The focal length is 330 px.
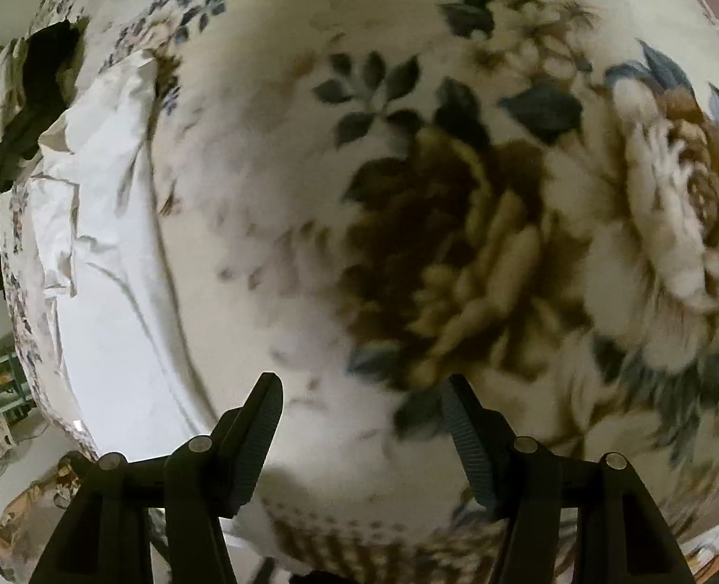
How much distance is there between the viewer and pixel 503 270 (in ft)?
0.478

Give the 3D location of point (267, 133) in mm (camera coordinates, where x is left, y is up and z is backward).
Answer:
(53, 92, -168)

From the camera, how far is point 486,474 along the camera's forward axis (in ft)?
0.217

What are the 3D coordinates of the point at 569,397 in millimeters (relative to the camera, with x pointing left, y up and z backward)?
(-113, -56, -144)

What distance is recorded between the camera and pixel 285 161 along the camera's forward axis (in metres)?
0.168

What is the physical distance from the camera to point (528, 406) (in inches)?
5.93

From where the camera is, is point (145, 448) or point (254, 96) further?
point (145, 448)

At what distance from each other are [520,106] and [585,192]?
5.3 cm

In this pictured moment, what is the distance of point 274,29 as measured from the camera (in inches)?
6.11

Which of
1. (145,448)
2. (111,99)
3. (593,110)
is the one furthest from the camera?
(145,448)

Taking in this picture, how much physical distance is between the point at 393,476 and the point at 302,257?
0.146 meters

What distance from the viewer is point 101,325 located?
267 mm

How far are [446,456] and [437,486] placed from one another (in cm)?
2.7

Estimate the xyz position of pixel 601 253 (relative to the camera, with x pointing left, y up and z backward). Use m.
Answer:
(-0.117, 0.019, -0.127)

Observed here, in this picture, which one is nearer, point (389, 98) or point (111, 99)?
point (389, 98)

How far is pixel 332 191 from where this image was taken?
0.164 m

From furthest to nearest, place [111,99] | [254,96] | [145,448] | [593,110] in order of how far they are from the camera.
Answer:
[145,448] > [111,99] > [254,96] > [593,110]

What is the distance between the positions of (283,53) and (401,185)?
0.377 ft

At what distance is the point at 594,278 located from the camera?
0.129 m

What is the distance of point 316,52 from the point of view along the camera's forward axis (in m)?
0.153

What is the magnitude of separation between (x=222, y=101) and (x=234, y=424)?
0.194 m

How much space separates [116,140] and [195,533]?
12.69 inches

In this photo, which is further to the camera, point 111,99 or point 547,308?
point 111,99
